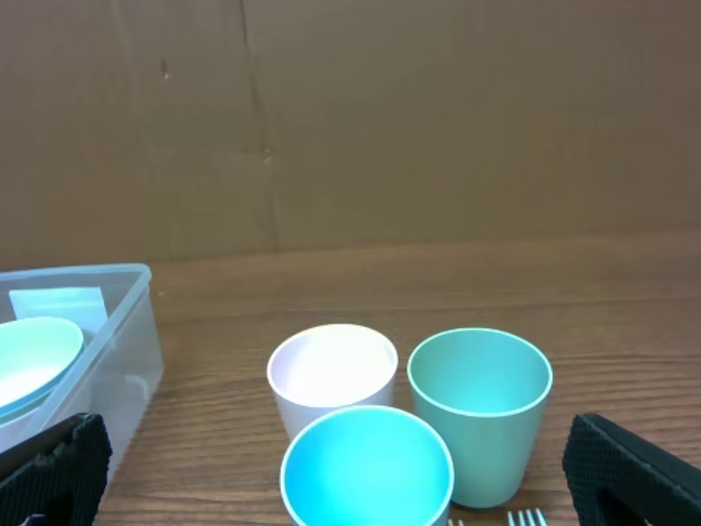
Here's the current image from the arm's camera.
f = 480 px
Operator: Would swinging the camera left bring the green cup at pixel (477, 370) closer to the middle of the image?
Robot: no
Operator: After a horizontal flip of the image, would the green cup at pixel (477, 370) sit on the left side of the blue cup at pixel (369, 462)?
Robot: yes
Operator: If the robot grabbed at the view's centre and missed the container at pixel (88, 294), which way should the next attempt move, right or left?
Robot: left
